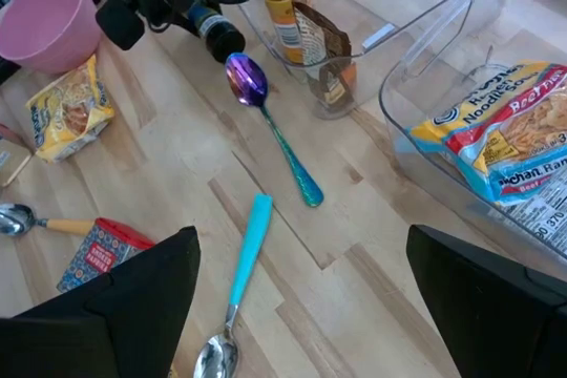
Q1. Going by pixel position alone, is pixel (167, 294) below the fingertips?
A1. yes

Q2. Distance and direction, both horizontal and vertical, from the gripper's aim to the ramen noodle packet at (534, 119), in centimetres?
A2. right 17.2 centimetres, up 1.5 centimetres

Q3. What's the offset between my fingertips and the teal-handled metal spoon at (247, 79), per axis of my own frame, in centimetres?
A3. left 4.8 centimetres, up 3.3 centimetres, forward 30.6 centimetres

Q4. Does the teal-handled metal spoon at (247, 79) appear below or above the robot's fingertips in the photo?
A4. above

